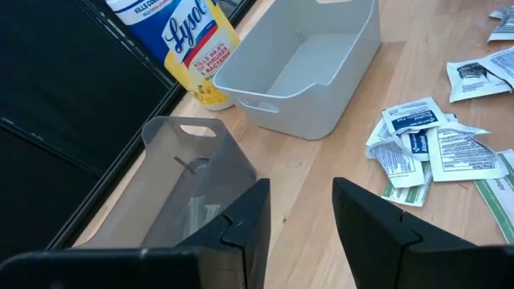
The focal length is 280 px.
(1) If the gripper swept sideways toward the green-and-white packet located at column 511, row 196, which of its sides, right or left, would the gripper reach first, as seen from the camera?
Solution: left
(2) Suppose the picture were reflected as in a mirror. Where would the gripper sit relative to the white packet located at column 464, row 160, left or right?
Solution: right
(3) Swiping the white packet located at column 464, row 160 toward the gripper: right or left, from the camera's view?
Solution: left
